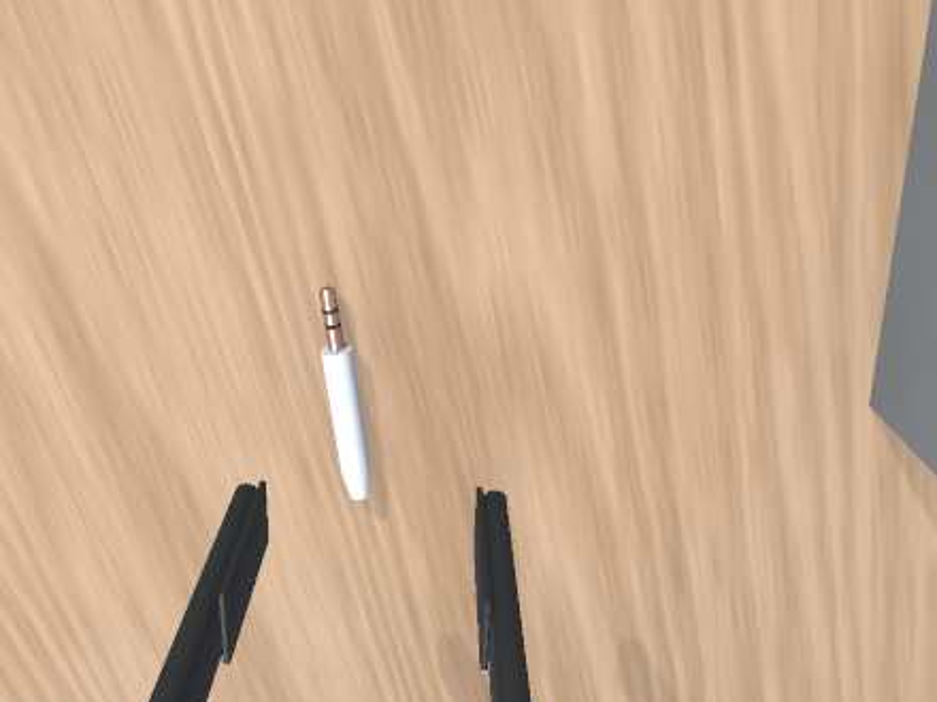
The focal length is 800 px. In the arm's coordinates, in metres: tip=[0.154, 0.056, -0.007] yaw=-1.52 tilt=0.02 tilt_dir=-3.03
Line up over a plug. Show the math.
Plug: pixel (343, 400)
Spot straight below the gripper: (386, 399)
Error right in the image ~ -0.009 m
Error up in the image ~ 0.003 m
Image right, in the arm's axes = (cos(yaw), sin(yaw)) = (cos(-1.52), sin(-1.52)) = (0.051, -0.999)
Image up, in the arm's axes = (-sin(yaw), cos(yaw)) = (0.999, 0.051)
Move = error right * image right + error up * image up = -0.009 * (0.051, -0.999) + 0.003 * (0.999, 0.051) = (0.003, 0.009) m
Goal = tip + move = (0.154, 0.056) + (0.003, 0.009) = (0.157, 0.065) m
Distance to move = sqrt(0.003**2 + 0.009**2) = 0.009 m
Already lined up (within 0.02 m)? 0.009 < 0.02, so yes
